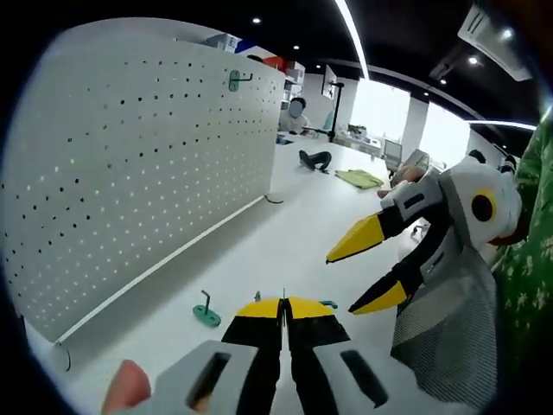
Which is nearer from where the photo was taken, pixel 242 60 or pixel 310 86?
pixel 242 60

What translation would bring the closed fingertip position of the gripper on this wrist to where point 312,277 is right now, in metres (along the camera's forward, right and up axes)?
(0.200, 0.061, -0.072)

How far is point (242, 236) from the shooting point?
15.52 inches

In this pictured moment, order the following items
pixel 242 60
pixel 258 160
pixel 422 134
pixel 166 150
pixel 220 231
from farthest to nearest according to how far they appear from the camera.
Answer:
pixel 422 134 → pixel 258 160 → pixel 220 231 → pixel 242 60 → pixel 166 150

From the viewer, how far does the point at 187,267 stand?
294 millimetres

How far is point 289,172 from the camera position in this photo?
790 mm

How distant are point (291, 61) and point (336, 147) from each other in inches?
156.18

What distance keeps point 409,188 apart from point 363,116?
561.2 centimetres

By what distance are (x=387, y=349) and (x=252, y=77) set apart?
56.5 cm

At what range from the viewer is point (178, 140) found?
23.4cm

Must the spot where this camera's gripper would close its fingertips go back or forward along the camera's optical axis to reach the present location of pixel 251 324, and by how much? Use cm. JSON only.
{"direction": "back", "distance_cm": 5.3}

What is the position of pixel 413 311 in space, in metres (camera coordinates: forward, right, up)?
(0.241, 0.253, -0.190)

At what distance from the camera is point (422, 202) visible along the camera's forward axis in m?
0.123

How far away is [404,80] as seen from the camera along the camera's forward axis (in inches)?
127.88

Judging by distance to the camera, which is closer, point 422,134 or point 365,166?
point 365,166

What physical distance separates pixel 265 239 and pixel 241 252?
65mm

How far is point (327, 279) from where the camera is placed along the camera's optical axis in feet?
1.059

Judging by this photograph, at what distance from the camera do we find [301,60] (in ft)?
12.619

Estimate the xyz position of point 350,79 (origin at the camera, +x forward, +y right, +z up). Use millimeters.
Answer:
(4142, 2084, 3963)

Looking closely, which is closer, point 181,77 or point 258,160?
point 181,77

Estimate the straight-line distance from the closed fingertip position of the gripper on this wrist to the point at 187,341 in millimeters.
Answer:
191

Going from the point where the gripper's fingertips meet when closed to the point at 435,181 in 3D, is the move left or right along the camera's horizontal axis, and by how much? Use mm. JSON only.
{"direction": "right", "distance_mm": 145}

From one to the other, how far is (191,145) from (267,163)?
0.269 metres

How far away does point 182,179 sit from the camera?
0.895 feet

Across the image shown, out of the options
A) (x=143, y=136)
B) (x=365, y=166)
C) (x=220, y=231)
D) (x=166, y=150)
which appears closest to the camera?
(x=143, y=136)

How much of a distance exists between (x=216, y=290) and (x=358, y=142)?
131.90 inches

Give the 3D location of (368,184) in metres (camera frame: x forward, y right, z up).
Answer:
(0.805, 0.422, 0.132)
